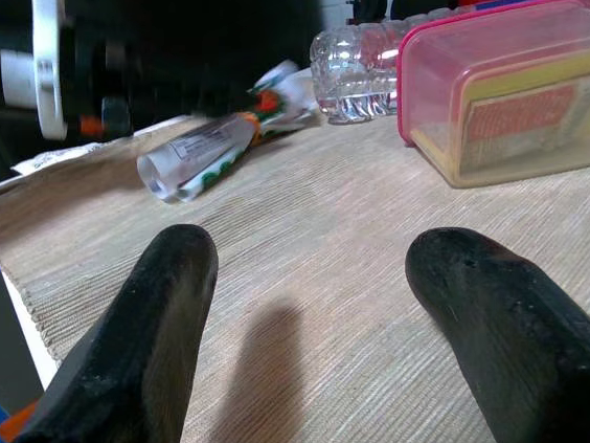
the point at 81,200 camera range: 0.269 m
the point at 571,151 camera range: 0.188 m
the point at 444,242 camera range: 0.092 m
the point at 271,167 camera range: 0.261 m
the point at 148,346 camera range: 0.060 m
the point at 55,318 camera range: 0.165 m
